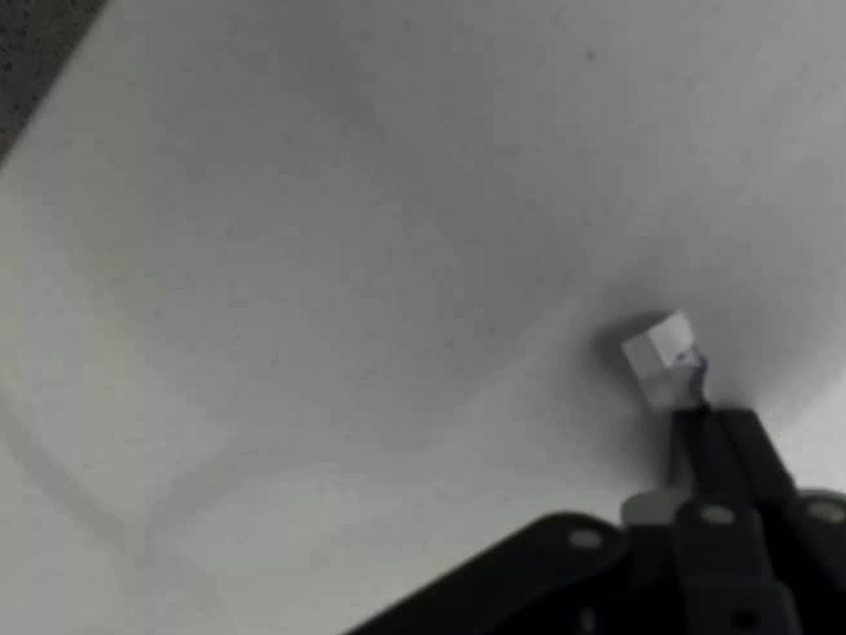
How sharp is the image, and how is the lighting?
Blurry, with dim, uneven lighting
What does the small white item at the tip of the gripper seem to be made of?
It looks like it could be folded paper or thin plastic, though the blur makes it hard to be certain.
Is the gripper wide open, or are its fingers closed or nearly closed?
Closed or nearly closed
